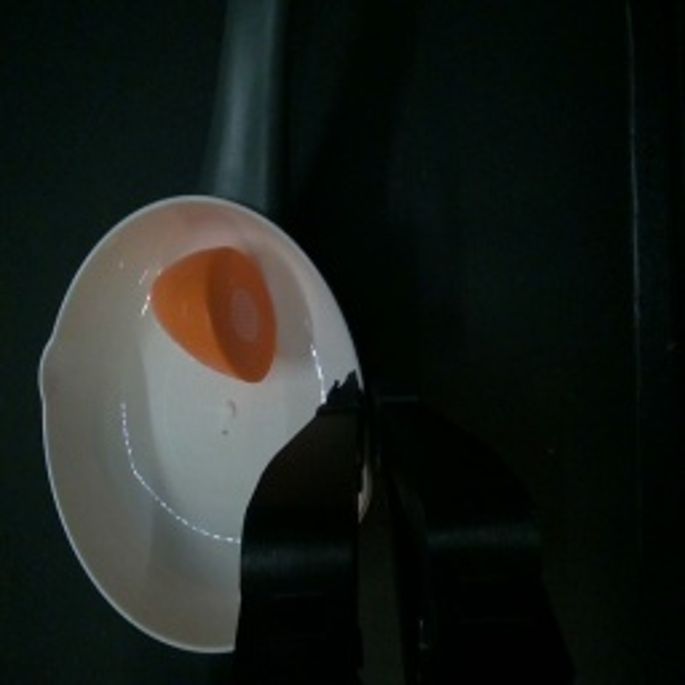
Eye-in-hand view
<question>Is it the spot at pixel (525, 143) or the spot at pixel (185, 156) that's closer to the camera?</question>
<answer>the spot at pixel (525, 143)</answer>
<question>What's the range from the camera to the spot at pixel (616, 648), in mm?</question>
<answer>163 mm</answer>
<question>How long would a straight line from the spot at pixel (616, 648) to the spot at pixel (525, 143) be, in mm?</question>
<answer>152 mm</answer>
